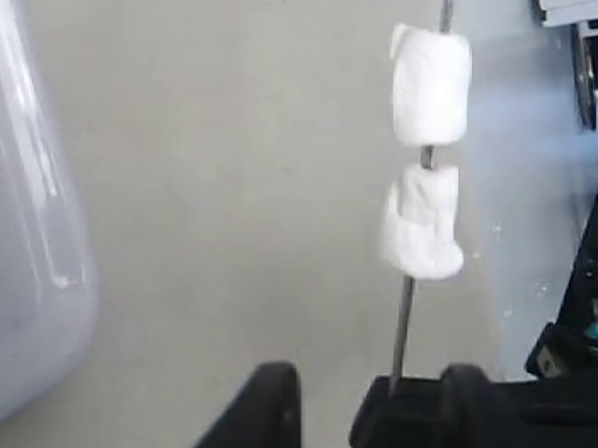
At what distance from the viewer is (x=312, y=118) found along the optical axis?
0.496 metres

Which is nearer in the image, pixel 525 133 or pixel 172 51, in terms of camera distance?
pixel 172 51

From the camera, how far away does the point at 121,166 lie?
32.9cm

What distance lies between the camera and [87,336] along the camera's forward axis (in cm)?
28.9

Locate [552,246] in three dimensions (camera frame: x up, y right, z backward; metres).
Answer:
(-0.033, 0.370, -1.201)

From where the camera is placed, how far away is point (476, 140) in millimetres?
855

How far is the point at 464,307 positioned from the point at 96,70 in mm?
482

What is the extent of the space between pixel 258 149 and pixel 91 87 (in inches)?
4.94

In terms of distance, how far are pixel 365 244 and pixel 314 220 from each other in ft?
0.243

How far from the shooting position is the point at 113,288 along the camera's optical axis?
0.316m

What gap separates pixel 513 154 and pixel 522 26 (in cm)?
25.2

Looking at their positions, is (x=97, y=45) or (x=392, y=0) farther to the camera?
(x=392, y=0)

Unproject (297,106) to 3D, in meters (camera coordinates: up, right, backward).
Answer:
(0.067, -0.001, -0.479)

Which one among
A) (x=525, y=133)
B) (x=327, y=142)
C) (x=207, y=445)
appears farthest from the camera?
(x=525, y=133)

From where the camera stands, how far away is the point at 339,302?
1.630 ft

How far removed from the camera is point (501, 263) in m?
0.889

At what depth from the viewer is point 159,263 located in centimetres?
34.3

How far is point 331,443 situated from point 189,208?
17.2 cm

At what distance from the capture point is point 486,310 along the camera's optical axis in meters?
0.803

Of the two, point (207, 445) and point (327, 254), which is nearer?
point (207, 445)

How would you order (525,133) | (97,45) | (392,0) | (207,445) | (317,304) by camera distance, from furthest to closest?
(525,133) → (392,0) → (317,304) → (97,45) → (207,445)

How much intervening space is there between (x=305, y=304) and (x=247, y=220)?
69mm

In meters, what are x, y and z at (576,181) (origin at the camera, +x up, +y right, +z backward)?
(0.080, 0.521, -1.541)
